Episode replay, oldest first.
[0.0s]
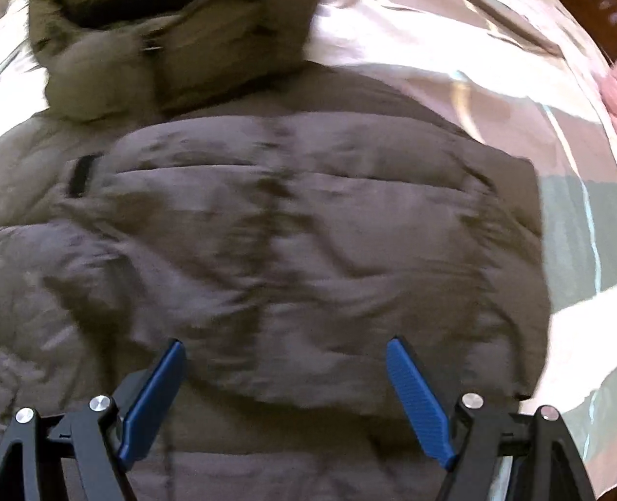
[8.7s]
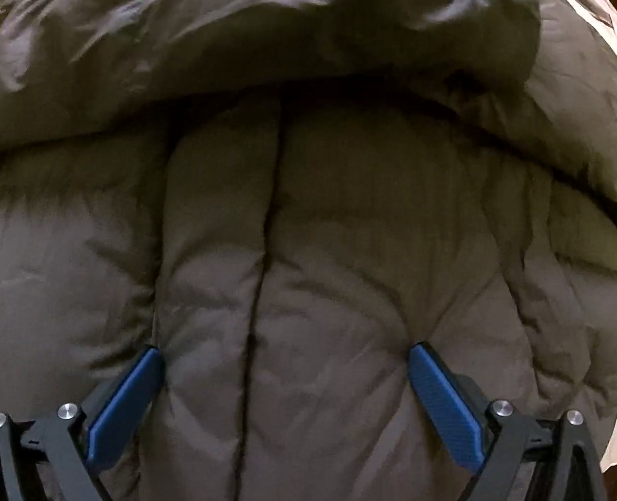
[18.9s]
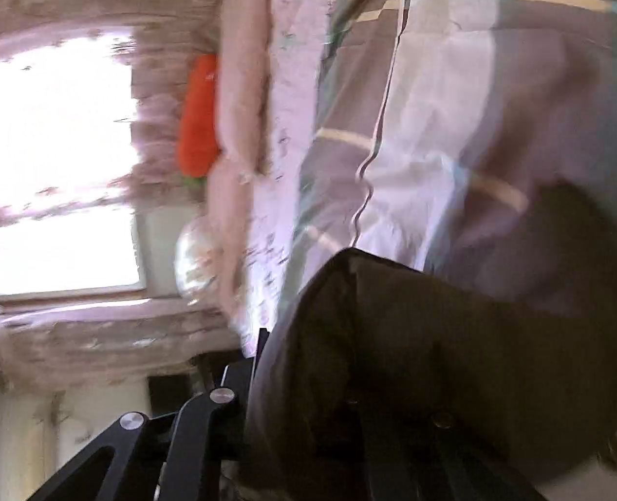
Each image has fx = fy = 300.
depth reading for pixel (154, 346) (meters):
1.57
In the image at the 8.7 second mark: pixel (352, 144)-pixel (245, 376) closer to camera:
pixel (245, 376)
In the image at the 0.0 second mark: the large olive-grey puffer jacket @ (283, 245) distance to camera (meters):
0.16
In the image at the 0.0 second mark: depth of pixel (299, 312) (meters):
0.15
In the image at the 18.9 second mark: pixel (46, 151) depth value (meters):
0.85
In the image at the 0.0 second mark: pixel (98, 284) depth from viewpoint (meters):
0.15
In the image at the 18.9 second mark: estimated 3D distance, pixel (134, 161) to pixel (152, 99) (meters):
0.28
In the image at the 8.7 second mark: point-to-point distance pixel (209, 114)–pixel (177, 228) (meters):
0.05
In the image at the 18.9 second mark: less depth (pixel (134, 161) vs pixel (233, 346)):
pixel (134, 161)
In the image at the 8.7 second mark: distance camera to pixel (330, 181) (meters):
0.12
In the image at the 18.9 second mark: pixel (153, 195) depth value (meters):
1.20
